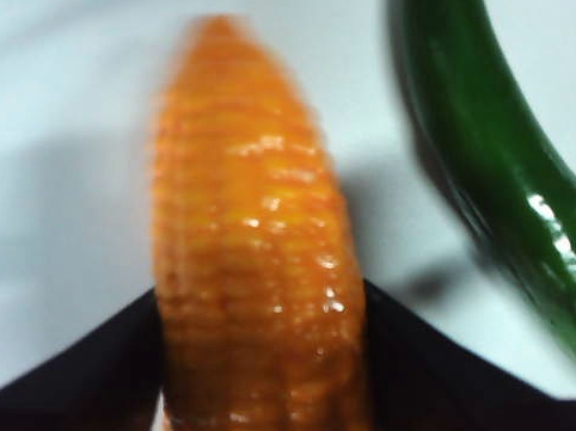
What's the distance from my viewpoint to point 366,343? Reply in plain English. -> From where the picture was taken, point 366,343 is about 110 millimetres away.
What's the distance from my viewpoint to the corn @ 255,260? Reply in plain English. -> From where the picture was taken, the corn @ 255,260 is about 98 millimetres away.
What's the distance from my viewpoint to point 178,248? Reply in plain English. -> From where the picture was taken, point 178,248 is about 101 millimetres away.
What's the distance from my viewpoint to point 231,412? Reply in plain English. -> From where the picture was taken, point 231,412 is about 97 millimetres away.
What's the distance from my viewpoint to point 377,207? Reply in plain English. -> From where the picture was taken, point 377,207 is about 147 millimetres away.
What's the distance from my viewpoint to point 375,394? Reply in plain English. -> From where the picture was taken, point 375,394 is about 112 millimetres away.
